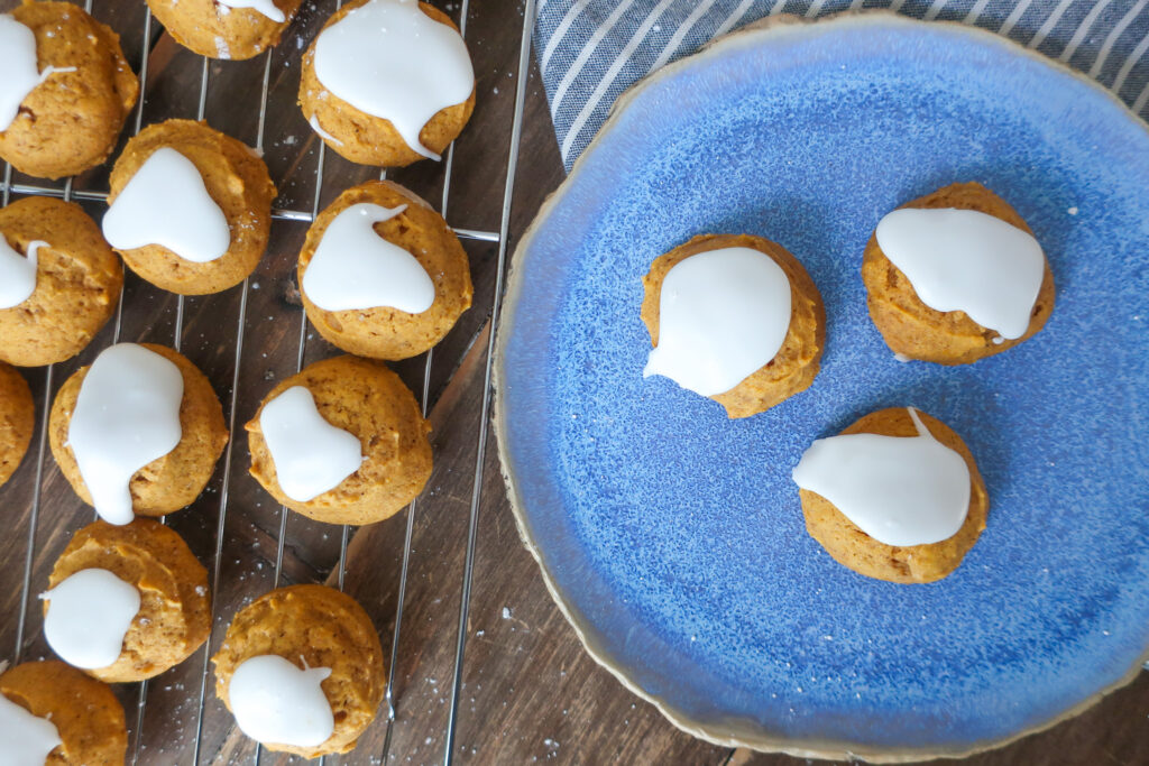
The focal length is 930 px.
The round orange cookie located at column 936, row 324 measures 2.0 inches across.
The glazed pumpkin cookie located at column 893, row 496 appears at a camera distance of 10.3 inches.
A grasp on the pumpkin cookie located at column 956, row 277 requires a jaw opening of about 2.1 inches.
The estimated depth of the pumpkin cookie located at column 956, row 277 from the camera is 10.1 inches.
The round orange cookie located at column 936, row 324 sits 10.2 inches from the camera.
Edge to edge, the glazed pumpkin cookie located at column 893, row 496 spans 2.2 inches.
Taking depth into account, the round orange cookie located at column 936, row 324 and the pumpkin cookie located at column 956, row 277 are 0.5 inches apart.
